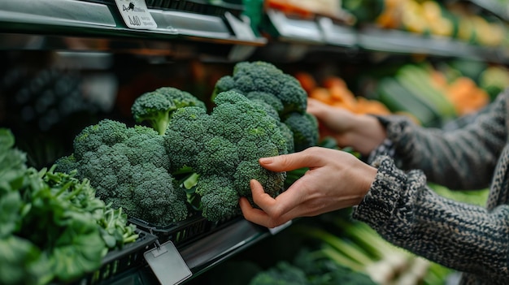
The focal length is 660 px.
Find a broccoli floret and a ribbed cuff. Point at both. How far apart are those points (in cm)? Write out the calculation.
Broccoli floret: at (226, 151), depth ≈ 77.4 cm
Ribbed cuff: at (381, 194), depth ≈ 84.9 cm
Offset in the image plane ≈ 20.4 cm
Depth offset = 84.9 - 77.4 = 7.5 cm
Straight-line distance = √(offset in the image plane² + depth offset²) = √(20.4² + 7.5²) = 21.7 cm
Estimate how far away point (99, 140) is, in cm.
78.7
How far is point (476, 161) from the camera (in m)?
1.25
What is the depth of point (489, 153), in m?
1.25
